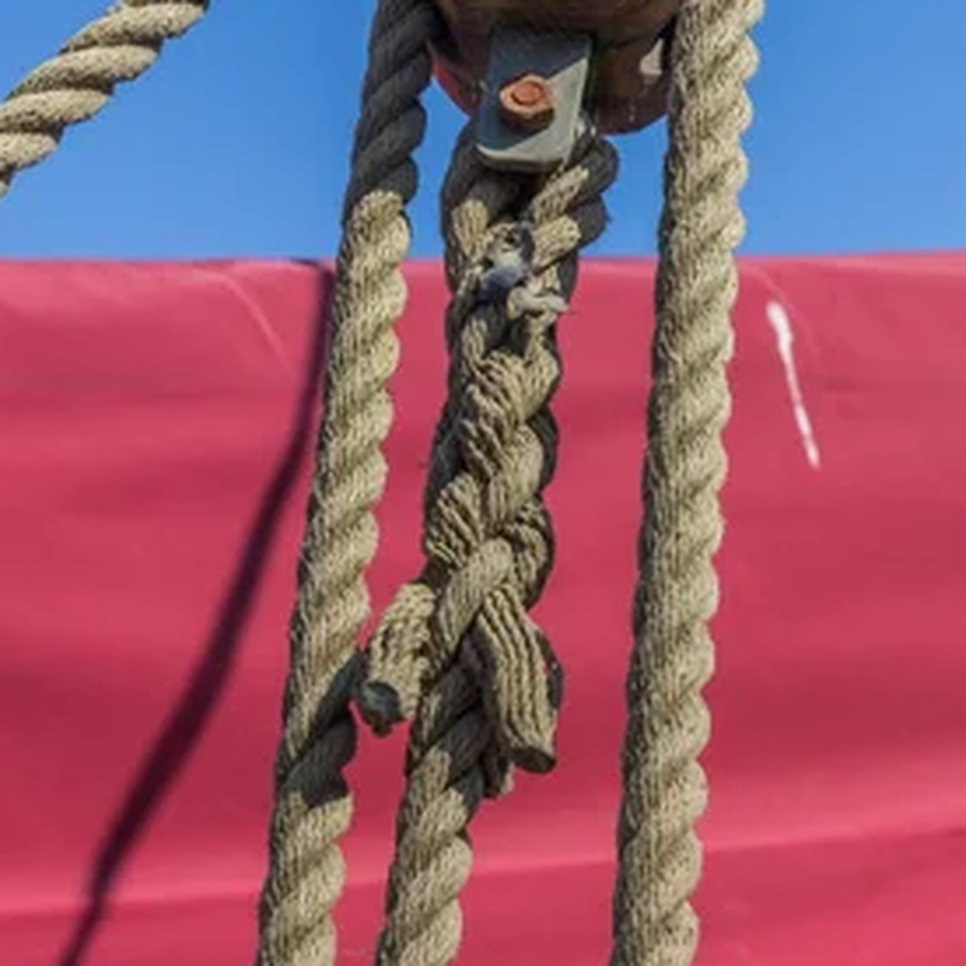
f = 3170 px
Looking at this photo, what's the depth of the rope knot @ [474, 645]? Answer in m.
1.202 m.
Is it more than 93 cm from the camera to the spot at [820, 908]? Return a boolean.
True
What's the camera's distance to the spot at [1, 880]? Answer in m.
1.884 m.
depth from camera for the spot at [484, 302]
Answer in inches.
49.6 in.
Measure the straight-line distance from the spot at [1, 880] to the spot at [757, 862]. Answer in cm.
45.9 cm.
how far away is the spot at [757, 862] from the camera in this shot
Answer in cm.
193.3 cm.
